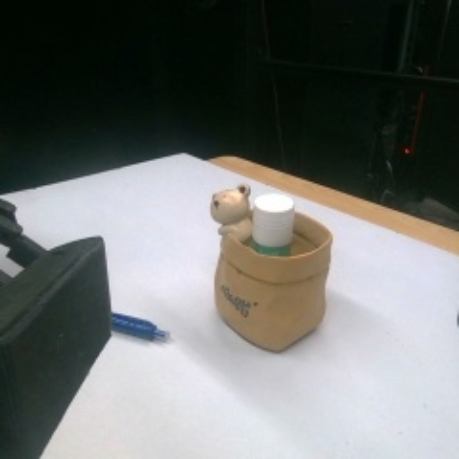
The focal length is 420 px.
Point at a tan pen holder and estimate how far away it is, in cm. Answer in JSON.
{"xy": [270, 287], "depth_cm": 26.5}
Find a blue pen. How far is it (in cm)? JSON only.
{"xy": [127, 324], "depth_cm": 30.1}
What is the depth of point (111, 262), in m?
0.393
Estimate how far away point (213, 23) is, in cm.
135.2
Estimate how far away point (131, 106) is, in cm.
122.0
